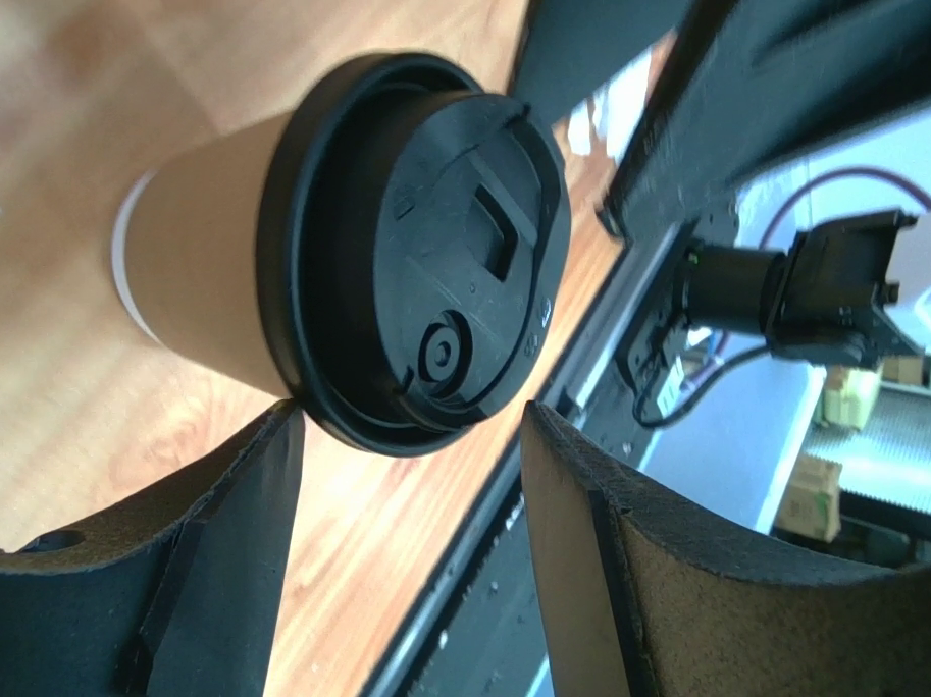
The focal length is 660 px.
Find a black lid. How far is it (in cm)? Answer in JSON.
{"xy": [412, 234], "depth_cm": 12.4}
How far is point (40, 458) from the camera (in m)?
0.185
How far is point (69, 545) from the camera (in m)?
0.070
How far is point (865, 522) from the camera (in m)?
3.947
